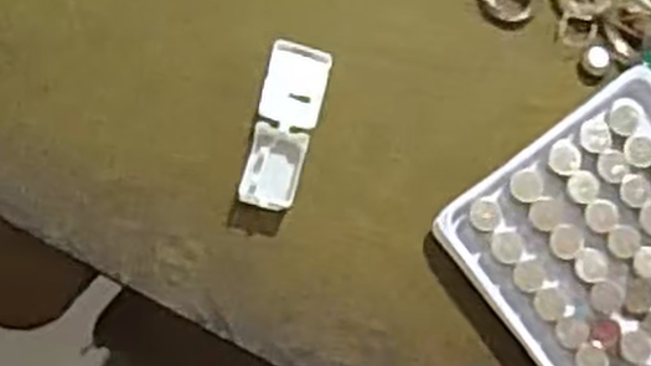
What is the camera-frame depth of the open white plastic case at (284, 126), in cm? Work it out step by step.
Edges: (304, 46), (261, 212)
Physical size across the view: about 5.7 cm
Size in the image = sqrt((304 - 261)^2 + (212 - 46)^2) = 171 px
Focal length: about 970 px
Distance from the camera = focal length * physical size / size in the image = 970 * 5.7 / 171 = 32.3 cm
